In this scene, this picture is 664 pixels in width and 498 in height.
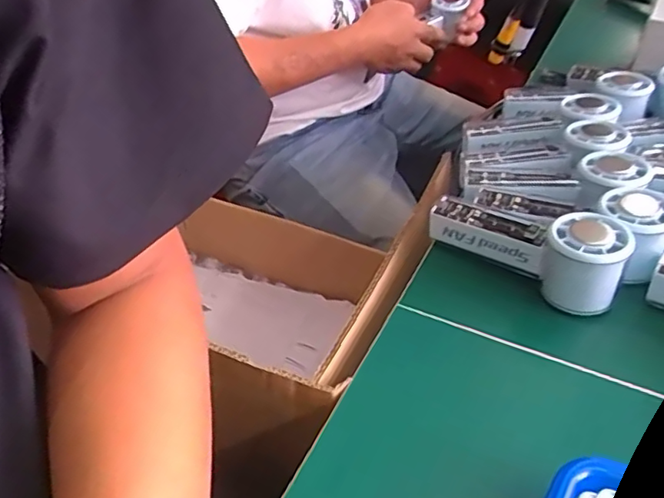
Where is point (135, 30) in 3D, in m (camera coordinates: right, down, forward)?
(-0.075, -0.084, 0.222)

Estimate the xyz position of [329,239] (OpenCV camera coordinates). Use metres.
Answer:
(-0.004, -0.013, 0.784)

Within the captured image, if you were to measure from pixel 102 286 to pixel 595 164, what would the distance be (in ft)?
1.366

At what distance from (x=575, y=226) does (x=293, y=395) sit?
24.2 centimetres

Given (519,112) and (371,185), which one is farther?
(371,185)

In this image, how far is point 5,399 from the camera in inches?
10.39

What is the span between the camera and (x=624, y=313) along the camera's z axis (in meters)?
0.443

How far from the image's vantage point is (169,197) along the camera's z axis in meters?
0.264

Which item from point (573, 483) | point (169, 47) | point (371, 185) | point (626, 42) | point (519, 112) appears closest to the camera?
point (169, 47)

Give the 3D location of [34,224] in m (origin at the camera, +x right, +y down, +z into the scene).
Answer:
(-0.115, -0.010, 0.224)

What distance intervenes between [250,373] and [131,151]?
204 millimetres

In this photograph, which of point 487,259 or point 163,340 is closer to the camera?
point 163,340

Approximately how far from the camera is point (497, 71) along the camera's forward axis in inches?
59.98

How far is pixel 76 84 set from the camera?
0.201 metres

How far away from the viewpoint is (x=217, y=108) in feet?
0.875

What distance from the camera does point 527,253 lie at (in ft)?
1.473

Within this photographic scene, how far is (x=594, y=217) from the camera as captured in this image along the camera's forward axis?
436 mm

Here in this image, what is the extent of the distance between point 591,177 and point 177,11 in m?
0.382

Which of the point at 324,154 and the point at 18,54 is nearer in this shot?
the point at 18,54

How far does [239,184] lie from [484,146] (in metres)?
0.474

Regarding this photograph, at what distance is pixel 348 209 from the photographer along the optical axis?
0.860 metres

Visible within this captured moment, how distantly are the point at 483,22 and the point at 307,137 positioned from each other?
0.316 meters

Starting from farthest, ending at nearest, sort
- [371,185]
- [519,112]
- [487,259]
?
[371,185]
[519,112]
[487,259]
